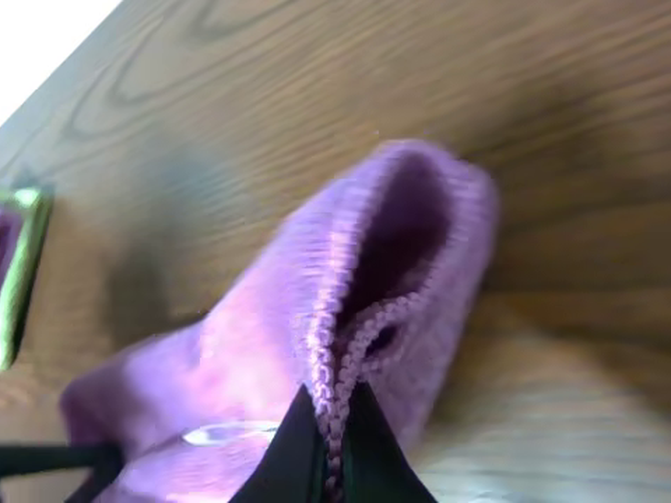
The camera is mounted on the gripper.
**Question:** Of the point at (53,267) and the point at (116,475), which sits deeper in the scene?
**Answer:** point at (53,267)

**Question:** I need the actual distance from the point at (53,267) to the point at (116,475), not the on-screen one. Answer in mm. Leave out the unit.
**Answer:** 215

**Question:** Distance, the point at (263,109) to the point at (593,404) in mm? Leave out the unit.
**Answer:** 204

